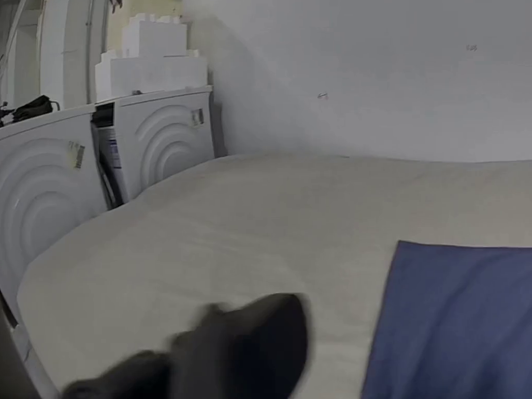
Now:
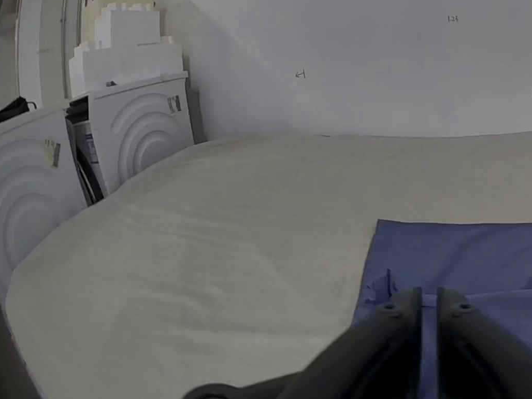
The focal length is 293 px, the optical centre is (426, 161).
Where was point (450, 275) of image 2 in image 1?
[465, 294]
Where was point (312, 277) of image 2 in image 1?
[337, 291]
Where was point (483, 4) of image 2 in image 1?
[500, 34]
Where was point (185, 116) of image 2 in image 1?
[207, 130]
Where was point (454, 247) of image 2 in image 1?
[468, 268]
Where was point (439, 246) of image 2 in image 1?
[455, 267]
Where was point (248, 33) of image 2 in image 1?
[272, 53]
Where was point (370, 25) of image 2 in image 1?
[391, 51]
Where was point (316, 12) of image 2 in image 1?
[339, 36]
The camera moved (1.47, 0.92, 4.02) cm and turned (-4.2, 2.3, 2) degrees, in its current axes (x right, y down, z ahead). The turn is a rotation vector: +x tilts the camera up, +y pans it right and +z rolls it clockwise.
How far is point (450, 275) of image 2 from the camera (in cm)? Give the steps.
Match in image 1: (465, 294)
Lens distortion: too large to triangulate
Depth ~ 39.0 cm
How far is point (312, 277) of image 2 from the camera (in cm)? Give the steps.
Match in image 1: (337, 291)
Lens distortion: too large to triangulate
Depth ~ 37.8 cm
